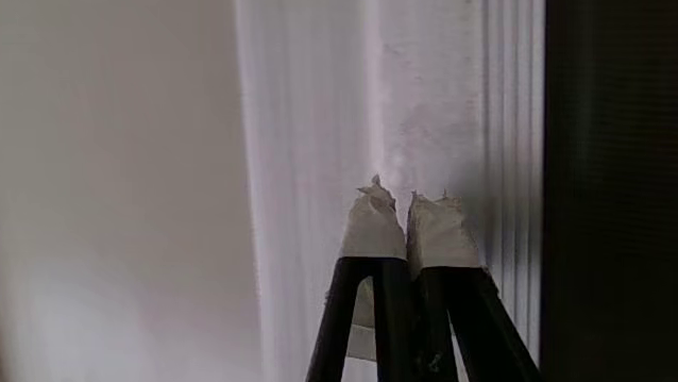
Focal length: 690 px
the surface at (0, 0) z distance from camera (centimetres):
63.0
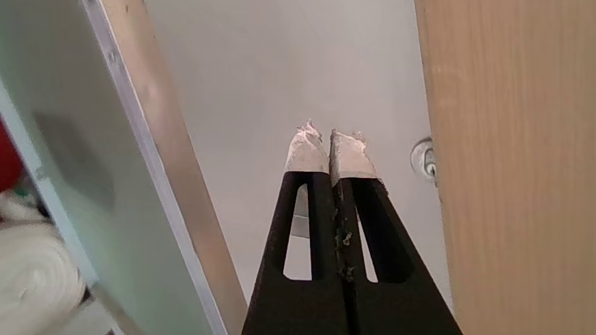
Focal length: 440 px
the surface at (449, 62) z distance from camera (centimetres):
25.7
